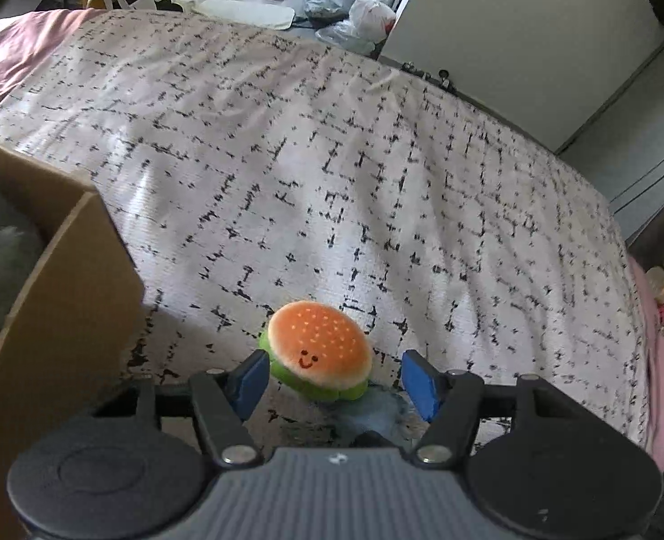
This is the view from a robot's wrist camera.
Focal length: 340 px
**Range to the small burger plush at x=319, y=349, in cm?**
16.2 cm

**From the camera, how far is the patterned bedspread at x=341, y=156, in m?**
0.264 m

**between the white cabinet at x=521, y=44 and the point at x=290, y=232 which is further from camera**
The white cabinet at x=521, y=44

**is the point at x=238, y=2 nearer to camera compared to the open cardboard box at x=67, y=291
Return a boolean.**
False

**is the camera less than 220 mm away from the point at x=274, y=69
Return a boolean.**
False

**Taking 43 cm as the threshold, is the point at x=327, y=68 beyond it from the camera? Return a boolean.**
False

